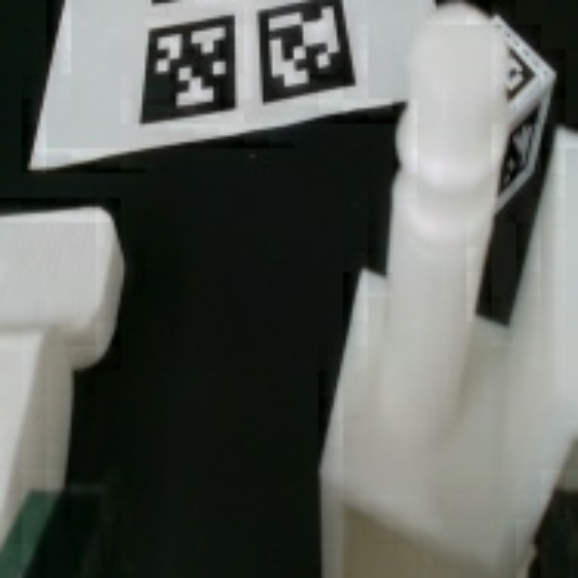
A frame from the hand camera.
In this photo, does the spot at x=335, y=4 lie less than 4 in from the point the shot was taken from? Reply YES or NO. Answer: NO
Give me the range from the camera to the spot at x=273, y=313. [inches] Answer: 7.6 in
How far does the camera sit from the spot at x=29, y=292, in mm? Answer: 177 mm
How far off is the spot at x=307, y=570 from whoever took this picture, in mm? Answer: 155 mm
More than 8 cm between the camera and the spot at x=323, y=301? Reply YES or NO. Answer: YES
